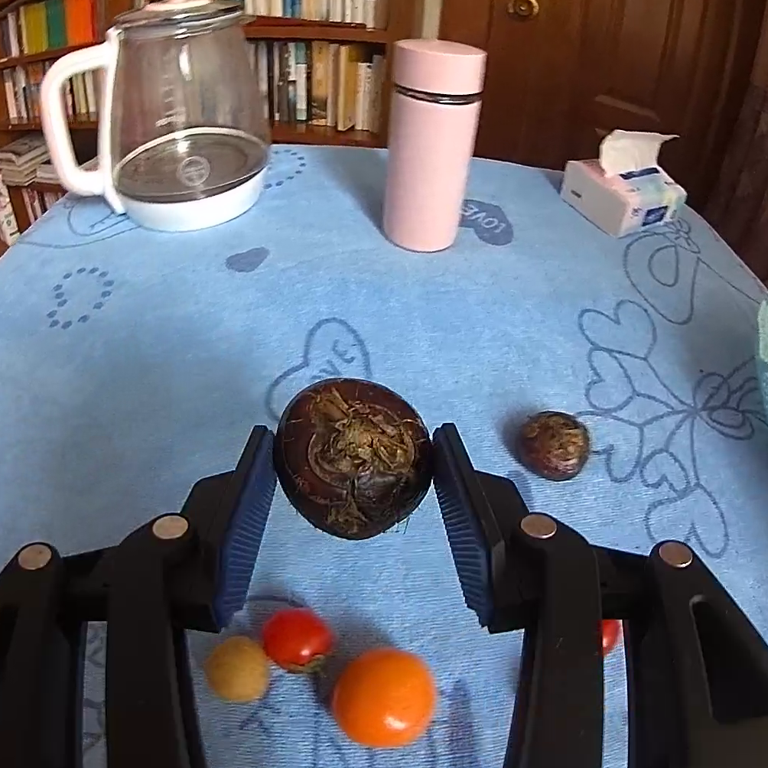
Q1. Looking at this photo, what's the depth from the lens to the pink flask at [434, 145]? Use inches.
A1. 12.5

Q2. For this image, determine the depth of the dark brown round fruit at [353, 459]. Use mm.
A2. 105

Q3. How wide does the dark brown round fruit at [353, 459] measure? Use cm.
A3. 3.9

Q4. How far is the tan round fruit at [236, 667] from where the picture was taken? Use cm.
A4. 13.2

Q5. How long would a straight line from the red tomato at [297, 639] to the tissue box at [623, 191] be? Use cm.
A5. 44.9

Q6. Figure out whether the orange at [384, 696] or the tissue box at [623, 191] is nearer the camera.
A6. orange

